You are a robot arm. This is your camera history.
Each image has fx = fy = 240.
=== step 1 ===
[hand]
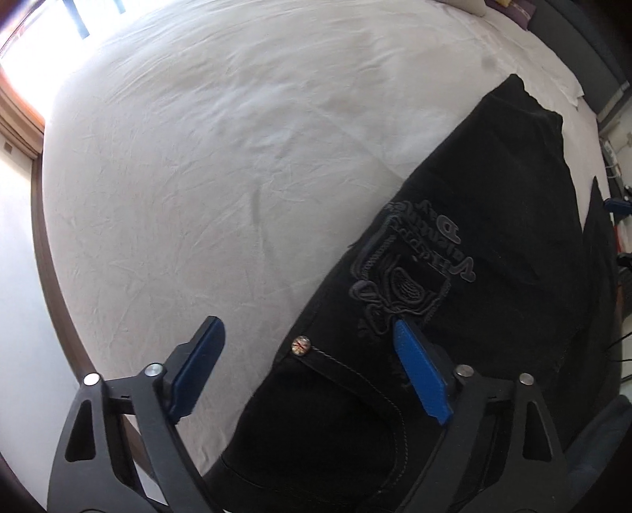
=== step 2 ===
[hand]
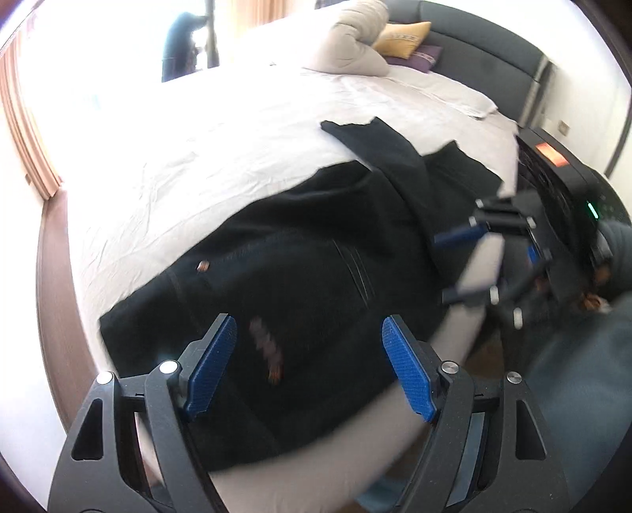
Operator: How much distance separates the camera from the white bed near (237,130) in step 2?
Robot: Roughly 507 mm from the viewpoint.
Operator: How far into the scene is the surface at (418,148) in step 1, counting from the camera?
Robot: Estimated at 168 mm.
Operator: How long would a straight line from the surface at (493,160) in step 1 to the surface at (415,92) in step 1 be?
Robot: approx 99 mm
